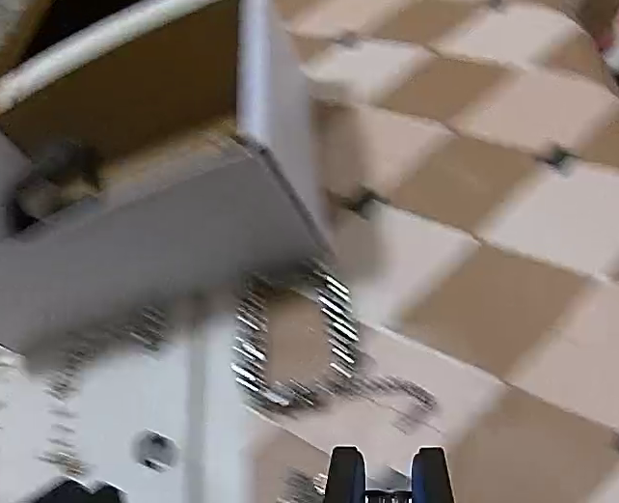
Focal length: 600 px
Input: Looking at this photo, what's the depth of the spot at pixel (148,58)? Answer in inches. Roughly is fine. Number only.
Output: 11
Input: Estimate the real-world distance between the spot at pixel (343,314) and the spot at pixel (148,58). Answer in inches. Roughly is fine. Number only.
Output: 7
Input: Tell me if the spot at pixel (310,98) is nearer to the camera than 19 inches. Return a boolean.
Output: true
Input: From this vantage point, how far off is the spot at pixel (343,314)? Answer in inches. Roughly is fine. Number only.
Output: 9
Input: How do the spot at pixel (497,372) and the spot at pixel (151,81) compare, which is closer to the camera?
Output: spot at pixel (497,372)
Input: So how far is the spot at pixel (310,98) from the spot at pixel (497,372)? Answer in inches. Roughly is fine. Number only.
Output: 7
